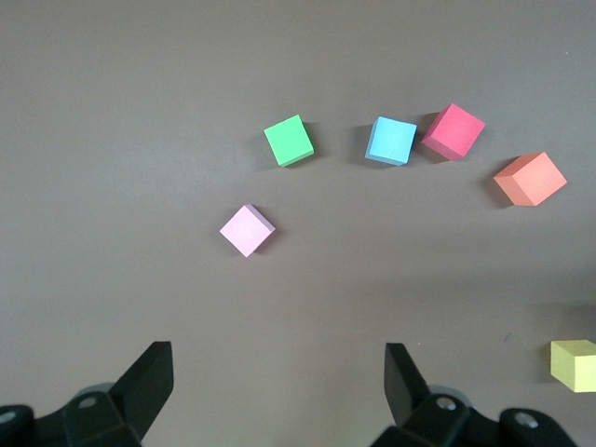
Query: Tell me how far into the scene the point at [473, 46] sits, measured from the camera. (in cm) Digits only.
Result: 59.7
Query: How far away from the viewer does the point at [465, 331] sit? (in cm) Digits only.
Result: 64.1
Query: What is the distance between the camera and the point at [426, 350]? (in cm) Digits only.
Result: 64.8
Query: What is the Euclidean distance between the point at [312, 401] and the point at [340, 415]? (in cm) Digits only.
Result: 5.8
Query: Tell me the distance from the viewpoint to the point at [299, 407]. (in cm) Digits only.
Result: 66.9
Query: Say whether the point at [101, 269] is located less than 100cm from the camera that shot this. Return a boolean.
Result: True
